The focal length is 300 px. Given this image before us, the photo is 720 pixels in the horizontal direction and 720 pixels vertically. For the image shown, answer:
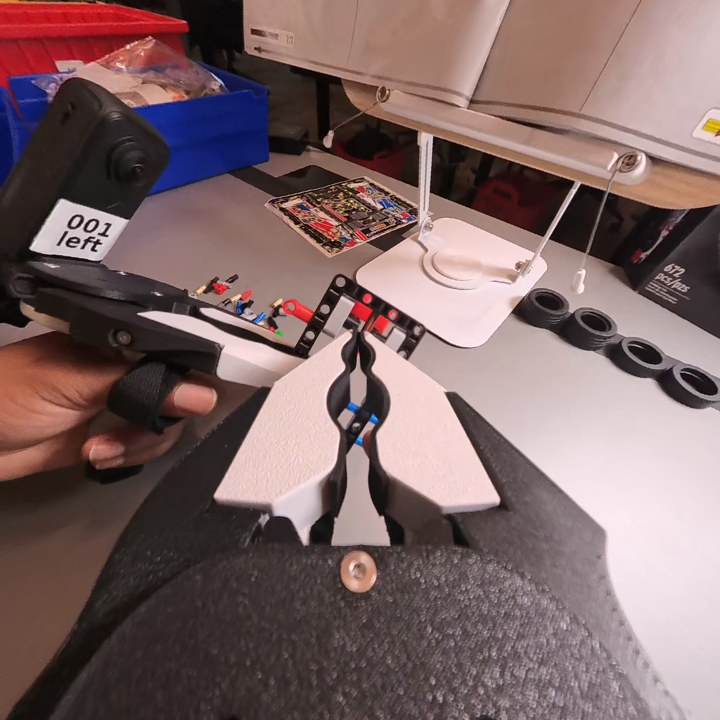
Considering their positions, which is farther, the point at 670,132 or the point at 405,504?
the point at 670,132

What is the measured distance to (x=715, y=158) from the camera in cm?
17.6

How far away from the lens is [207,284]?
334 millimetres

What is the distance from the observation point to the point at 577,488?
0.224 metres

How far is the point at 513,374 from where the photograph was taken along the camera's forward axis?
0.287 metres

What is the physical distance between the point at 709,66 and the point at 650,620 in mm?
314

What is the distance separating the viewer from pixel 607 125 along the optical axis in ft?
0.605

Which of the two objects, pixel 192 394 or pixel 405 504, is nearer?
pixel 405 504

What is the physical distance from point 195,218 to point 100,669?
487 millimetres

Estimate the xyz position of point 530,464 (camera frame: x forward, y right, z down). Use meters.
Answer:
(0.072, 0.041, 0.025)

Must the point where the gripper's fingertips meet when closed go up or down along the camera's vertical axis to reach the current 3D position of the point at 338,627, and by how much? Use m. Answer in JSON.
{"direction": "down", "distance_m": 0.053}

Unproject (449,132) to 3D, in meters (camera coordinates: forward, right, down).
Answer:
(0.257, 0.076, -0.193)

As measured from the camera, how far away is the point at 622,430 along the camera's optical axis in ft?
0.844

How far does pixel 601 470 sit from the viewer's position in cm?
23.4

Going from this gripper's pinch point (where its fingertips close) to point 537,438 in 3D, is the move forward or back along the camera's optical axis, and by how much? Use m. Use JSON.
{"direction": "forward", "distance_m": 0.095}

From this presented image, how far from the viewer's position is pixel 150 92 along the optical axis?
41.7cm

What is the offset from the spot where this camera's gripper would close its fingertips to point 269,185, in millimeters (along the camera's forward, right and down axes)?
(339, -148, -270)

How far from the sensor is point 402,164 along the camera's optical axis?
6.333 feet

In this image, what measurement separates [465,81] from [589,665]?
0.304 meters

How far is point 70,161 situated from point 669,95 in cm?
31.1

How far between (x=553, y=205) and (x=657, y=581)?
1935mm

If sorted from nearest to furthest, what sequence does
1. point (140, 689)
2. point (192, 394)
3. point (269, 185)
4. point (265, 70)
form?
1. point (140, 689)
2. point (192, 394)
3. point (269, 185)
4. point (265, 70)

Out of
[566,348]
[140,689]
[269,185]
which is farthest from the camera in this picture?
[269,185]

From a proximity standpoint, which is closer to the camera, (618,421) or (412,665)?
(412,665)

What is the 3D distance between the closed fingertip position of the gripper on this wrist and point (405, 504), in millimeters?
96

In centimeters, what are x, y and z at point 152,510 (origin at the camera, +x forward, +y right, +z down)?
(6.2, -4.3, 3.1)

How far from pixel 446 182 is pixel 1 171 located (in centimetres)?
188.7
